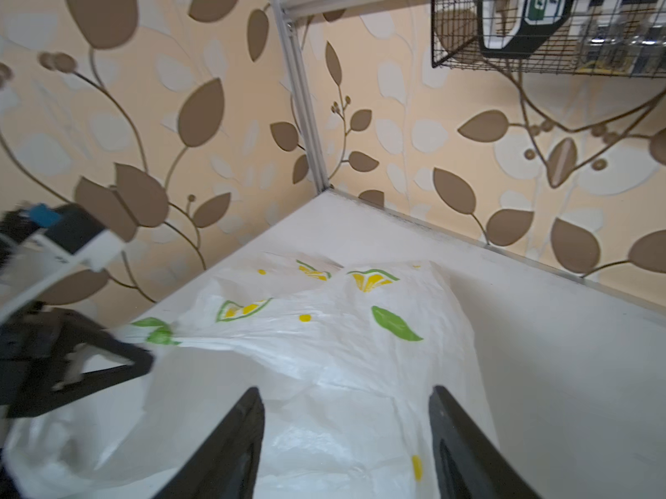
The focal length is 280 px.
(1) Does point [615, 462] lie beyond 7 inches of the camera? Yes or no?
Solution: Yes.
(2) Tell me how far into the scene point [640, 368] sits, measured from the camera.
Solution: Depth: 14 inches.
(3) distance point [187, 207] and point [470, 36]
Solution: roughly 25 inches
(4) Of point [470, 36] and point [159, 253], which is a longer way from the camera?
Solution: point [159, 253]
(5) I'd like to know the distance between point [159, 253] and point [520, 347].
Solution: Just about 29 inches.
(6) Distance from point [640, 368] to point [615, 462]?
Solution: I get 5 inches.
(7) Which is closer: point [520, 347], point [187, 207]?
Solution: Should be point [520, 347].
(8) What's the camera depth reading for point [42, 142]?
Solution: The camera is 19 inches from point [42, 142].
